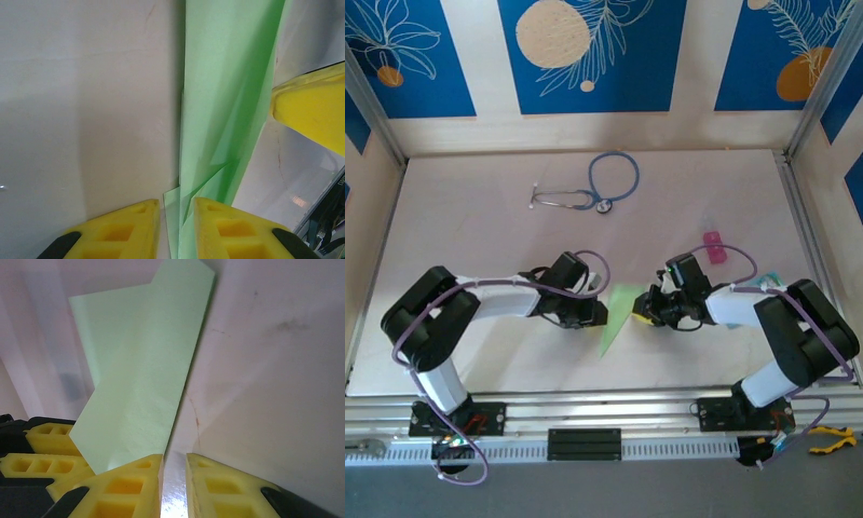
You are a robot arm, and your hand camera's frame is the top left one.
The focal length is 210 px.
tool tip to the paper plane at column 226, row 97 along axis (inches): 1
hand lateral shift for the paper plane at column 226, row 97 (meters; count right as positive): +0.02
